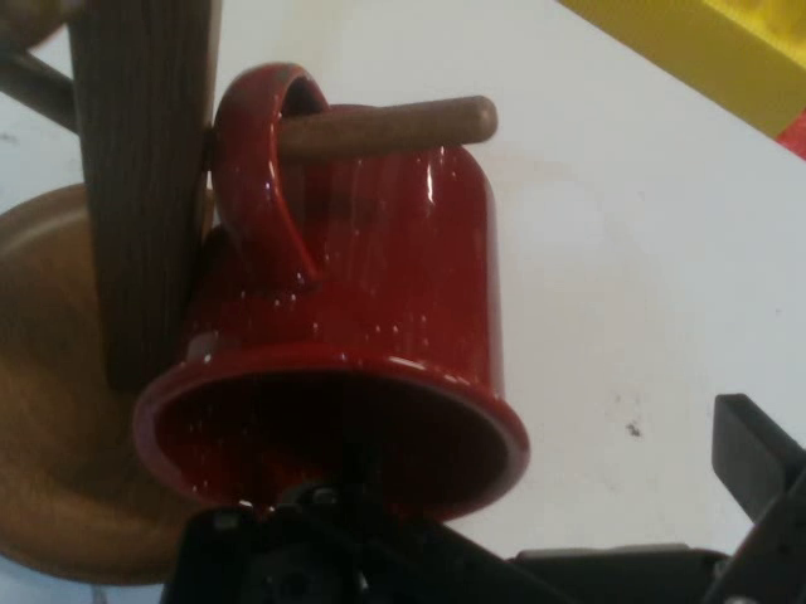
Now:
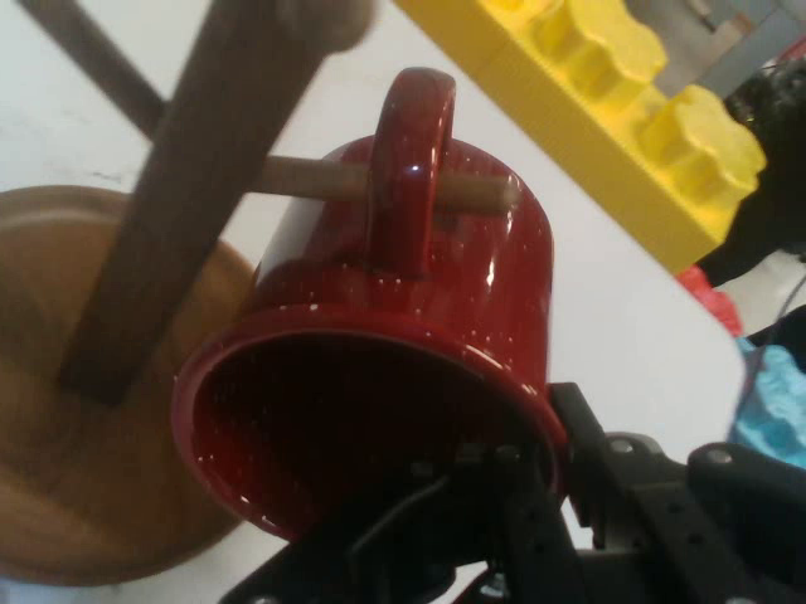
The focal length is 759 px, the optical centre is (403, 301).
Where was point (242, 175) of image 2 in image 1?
[184, 156]
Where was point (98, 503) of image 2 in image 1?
[164, 498]
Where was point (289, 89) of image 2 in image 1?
[190, 52]
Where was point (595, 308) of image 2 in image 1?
[685, 201]
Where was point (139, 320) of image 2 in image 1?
[150, 317]
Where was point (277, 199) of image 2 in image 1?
hidden
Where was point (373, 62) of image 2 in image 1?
out of view
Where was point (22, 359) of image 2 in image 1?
[68, 366]
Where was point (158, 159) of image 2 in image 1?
[92, 155]
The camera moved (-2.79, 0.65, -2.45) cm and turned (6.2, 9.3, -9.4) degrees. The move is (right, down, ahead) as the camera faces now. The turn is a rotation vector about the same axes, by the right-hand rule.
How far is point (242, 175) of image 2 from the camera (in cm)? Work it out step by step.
In image 1: (184, 156)
Lens distortion: small
Corrected for the turn = (184, 156) rotated by (-6.2, -9.3, 9.4) degrees = (70, 188)
Parallax in x = 70 - 242 = -172 px
Pixels from centre = 70 - 403 = -333 px
Depth = (focal length × move right - pixels from centre × move ahead) / parallax = (759 × (-2.79) - (-333) × (-2.45)) / (-172) = (-2117.61 - 815.85) / (-172) = -2933.46 / (-172) = 17.1 cm
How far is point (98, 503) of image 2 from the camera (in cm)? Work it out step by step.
In image 1: (164, 498)
Lens distortion: small
Corrected for the turn = (164, 498) rotated by (-6.2, -9.3, 9.4) degrees = (-31, 549)
Parallax in x = -31 - 98 = -129 px
Pixels from centre = -31 - 403 = -434 px
Depth = (focal length × move right - pixels from centre × move ahead) / parallax = (759 × (-2.79) - (-434) × (-2.45)) / (-129) = (-2117.61 - 1063.3) / (-129) = -3180.91 / (-129) = 24.7 cm
